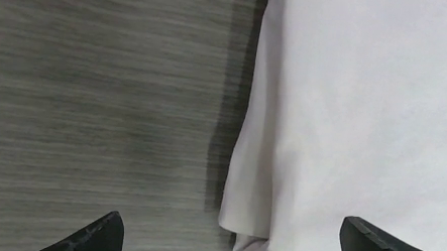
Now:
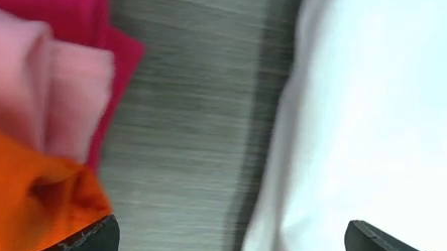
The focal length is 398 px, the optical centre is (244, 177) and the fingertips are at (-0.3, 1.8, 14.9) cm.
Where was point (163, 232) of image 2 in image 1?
[146, 163]
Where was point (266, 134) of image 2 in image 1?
[244, 65]
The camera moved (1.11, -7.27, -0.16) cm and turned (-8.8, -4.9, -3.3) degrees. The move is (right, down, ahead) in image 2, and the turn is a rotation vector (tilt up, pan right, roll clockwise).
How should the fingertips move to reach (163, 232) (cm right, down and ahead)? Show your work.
In image 1: (146, 163)
Lens distortion: small
Corrected for the turn = (146, 163) rotated by (8.8, 4.9, 3.3) degrees = (183, 97)
Parallax in y = 97 - 232 = -135 px
Pixels from centre = 97 - 177 = -80 px
Depth = (focal length · move down - pixels from centre · move ahead) / parallax = (398 · (-7.27) - (-80) · (-0.16)) / (-135) = (-2893.46 - 12.8) / (-135) = -2906.26 / (-135) = 21.5 cm
Right of the camera = (x - centre x) · depth / focal length = (163 - 244) · 21.5 / 398 = -4.4 cm
Down from the camera = (y - centre y) · depth / focal length = (232 - 177) · 21.5 / 398 = 3.0 cm
Offset = (right, down, depth) - fingertips = (-4.4, 3.0, 21.5) - (-0.3, 1.8, 14.9) = (-4.1, 1.2, 6.6) cm
Between the fingers? no
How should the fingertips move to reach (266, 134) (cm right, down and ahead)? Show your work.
In image 1: (244, 65)
Lens distortion: small
Corrected for the turn = (244, 65) rotated by (8.8, 4.9, 3.3) degrees = (288, -4)
Parallax in y = -4 - 134 = -138 px
Pixels from centre = -4 - 177 = -181 px
Depth = (focal length · move down - pixels from centre · move ahead) / parallax = (398 · (-7.27) - (-181) · (-0.16)) / (-138) = (-2893.46 - 28.96) / (-138) = -2922.42 / (-138) = 21.2 cm
Right of the camera = (x - centre x) · depth / focal length = (266 - 244) · 21.2 / 398 = 1.2 cm
Down from the camera = (y - centre y) · depth / focal length = (134 - 177) · 21.2 / 398 = -2.3 cm
Offset = (right, down, depth) - fingertips = (1.2, -2.3, 21.2) - (-0.3, 1.8, 14.9) = (1.5, -4.1, 6.3) cm
Between the fingers? no
